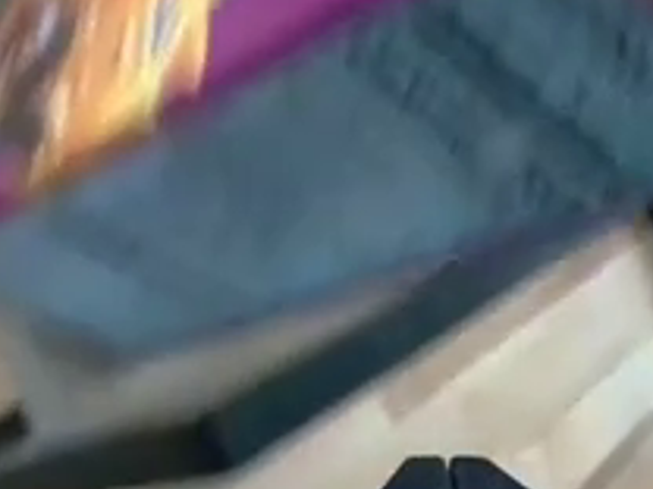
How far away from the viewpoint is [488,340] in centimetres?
49.8

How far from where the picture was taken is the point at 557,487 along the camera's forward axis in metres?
0.506

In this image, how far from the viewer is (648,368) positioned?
23.86 inches

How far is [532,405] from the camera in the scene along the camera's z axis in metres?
0.509

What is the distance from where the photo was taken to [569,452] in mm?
523

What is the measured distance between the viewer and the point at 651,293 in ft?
2.080

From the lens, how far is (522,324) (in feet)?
1.722

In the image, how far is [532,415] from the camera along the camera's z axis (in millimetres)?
508
